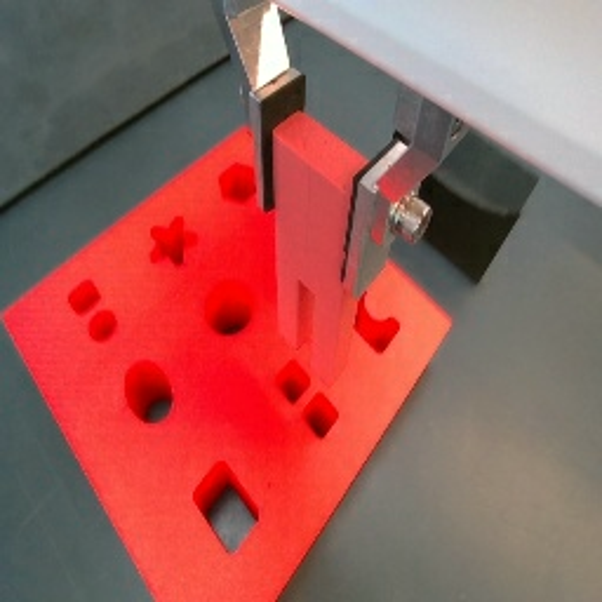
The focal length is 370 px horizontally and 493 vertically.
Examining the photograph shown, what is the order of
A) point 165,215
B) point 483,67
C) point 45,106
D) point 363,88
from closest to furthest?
point 483,67, point 165,215, point 45,106, point 363,88

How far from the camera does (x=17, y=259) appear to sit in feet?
1.077

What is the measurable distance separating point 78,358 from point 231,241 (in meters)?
0.122

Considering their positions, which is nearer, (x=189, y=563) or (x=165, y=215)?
(x=189, y=563)

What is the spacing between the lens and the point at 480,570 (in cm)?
24.6

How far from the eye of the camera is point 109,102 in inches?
15.39

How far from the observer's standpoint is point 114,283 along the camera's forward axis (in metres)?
0.265

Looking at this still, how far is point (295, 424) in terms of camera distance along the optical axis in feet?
0.757

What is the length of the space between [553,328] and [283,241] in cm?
29.8

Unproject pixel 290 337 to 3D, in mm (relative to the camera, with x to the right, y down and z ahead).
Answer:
(-2, 13, 196)

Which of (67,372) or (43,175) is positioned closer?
(67,372)

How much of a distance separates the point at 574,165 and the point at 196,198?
0.912 feet

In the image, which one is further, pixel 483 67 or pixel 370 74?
pixel 370 74

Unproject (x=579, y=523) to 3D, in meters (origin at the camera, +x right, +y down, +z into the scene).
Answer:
(0.204, 0.118, 0.261)

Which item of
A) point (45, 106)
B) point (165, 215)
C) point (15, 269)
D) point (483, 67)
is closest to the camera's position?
point (483, 67)

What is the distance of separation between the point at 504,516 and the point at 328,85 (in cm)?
39.3

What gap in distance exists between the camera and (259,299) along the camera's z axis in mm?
267

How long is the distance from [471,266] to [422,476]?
157mm

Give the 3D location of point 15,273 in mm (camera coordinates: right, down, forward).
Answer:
(-246, -20, 322)

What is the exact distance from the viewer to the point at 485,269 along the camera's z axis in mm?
331

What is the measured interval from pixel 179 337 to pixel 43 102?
0.258 metres

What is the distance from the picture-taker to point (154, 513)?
8.05 inches

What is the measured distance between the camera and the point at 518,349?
0.319m
